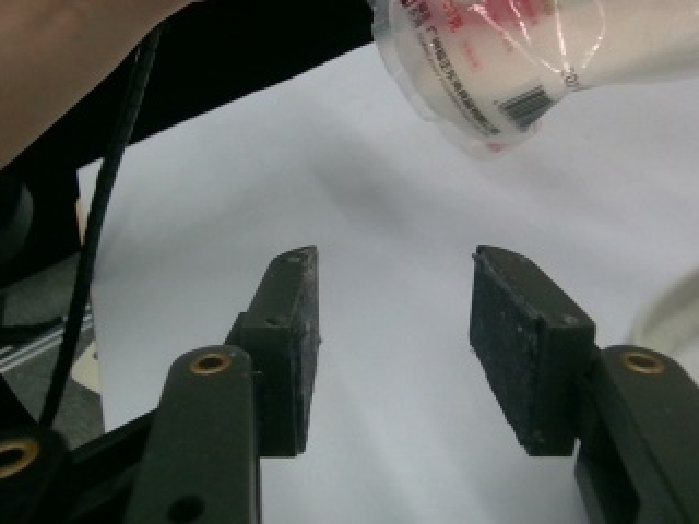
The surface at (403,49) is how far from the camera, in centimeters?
I'd say 21.1 centimeters.
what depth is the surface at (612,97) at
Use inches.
I'd say 13.2 inches.
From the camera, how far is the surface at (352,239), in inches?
Somewhere near 11.9 inches.
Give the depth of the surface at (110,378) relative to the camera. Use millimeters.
Estimated at 275 millimeters.
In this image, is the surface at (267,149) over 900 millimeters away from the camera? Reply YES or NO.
NO
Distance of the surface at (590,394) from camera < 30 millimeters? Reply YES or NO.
NO
